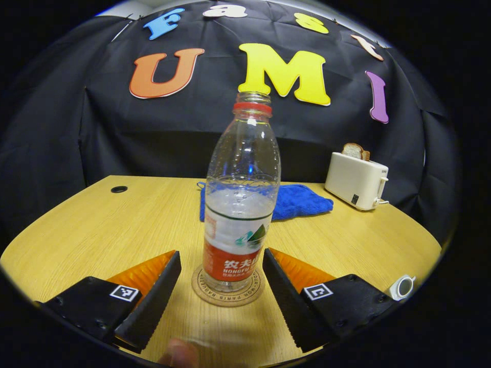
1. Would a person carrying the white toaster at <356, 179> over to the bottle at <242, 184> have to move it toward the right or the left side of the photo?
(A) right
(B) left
B
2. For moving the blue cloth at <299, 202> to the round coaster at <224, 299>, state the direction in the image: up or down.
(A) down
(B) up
A
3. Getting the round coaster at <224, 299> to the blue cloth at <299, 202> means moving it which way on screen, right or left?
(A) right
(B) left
A
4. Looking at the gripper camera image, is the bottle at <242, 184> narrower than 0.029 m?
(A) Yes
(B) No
B
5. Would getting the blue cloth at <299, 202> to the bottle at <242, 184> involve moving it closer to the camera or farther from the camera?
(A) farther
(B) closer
B
